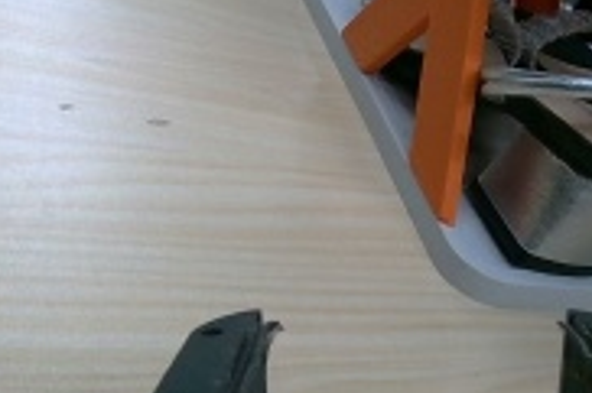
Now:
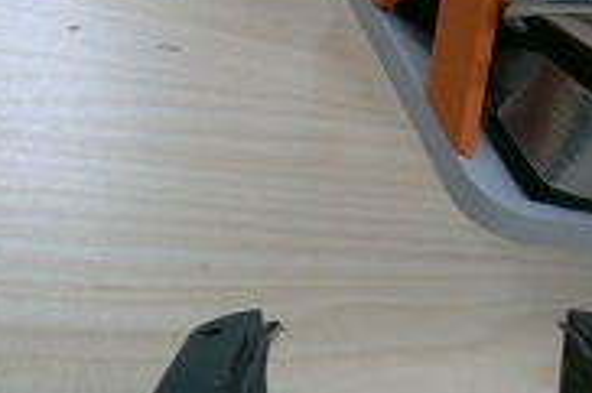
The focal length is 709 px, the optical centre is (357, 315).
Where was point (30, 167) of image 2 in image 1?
[22, 254]
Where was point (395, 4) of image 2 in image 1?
[380, 68]
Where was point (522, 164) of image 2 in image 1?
[503, 230]
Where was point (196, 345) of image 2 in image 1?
on the gripper
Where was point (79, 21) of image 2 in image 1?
[70, 99]
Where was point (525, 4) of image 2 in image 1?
[501, 84]
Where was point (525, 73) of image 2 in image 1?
[505, 139]
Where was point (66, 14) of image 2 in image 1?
[58, 93]
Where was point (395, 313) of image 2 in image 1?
[377, 389]
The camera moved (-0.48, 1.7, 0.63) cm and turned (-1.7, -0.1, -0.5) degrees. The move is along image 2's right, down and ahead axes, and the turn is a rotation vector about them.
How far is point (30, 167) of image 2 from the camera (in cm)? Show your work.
In image 1: (22, 254)
Lens distortion: small
Without the rotation = (22, 254) rotated by (1.7, 0.1, 0.5) degrees = (23, 230)
Shift in y = 230 - 167 = 63 px
Pixels from centre = 230 - 315 = -85 px
Depth = (focal length * move down - pixels from centre * move ahead) / shift = (709 * 1.7 - (-85) * 0.63) / 63 = (1205.3 - (-53.55)) / 63 = 1258.85 / 63 = 20.0 cm
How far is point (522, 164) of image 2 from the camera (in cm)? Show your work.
In image 1: (503, 230)
Lens distortion: small
Without the rotation = (503, 230) rotated by (1.7, 0.1, 0.5) degrees = (506, 210)
Shift in y = 210 - 164 = 46 px
Pixels from centre = 210 - 315 = -105 px
Depth = (focal length * move down - pixels from centre * move ahead) / shift = (709 * 1.7 - (-105) * 0.63) / 46 = (1205.3 - (-66.15)) / 46 = 1271.45 / 46 = 27.6 cm
